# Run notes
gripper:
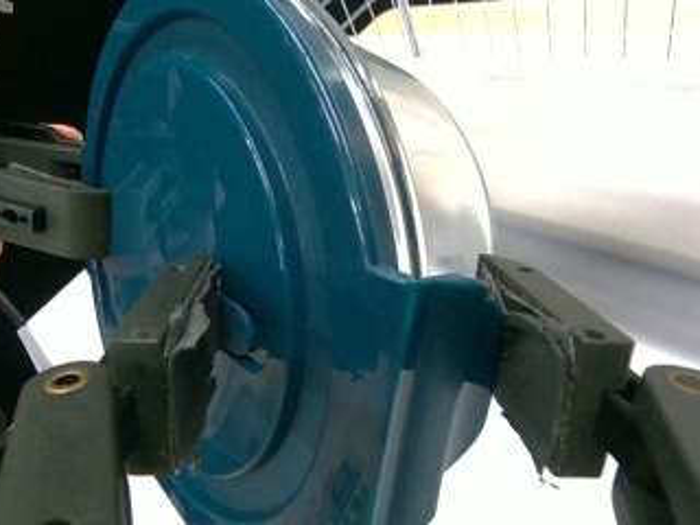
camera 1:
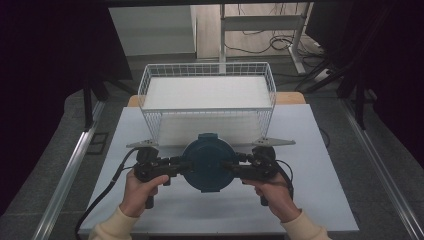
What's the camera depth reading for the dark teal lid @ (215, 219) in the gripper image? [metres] roughly 0.098 metres
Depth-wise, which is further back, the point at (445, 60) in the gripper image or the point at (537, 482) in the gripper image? the point at (445, 60) in the gripper image
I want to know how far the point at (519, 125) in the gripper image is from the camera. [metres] roughly 0.349 metres
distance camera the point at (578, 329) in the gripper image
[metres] roughly 0.072 metres
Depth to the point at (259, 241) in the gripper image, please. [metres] roughly 0.087 metres
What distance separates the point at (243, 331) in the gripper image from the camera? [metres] roughly 0.091 metres
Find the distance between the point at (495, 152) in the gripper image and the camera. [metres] roughly 0.342 metres
